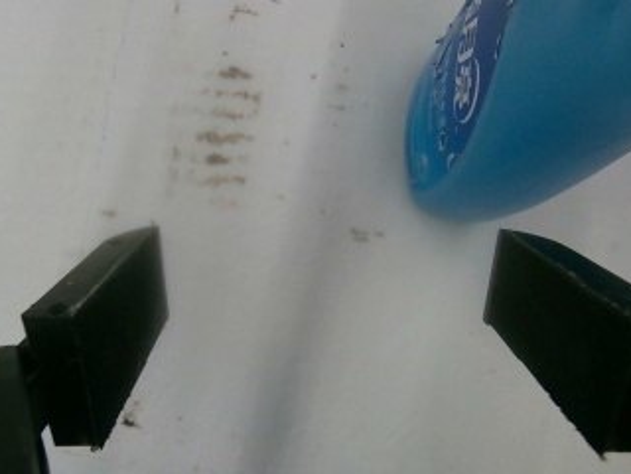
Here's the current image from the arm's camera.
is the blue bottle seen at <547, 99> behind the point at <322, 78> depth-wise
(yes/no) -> No.
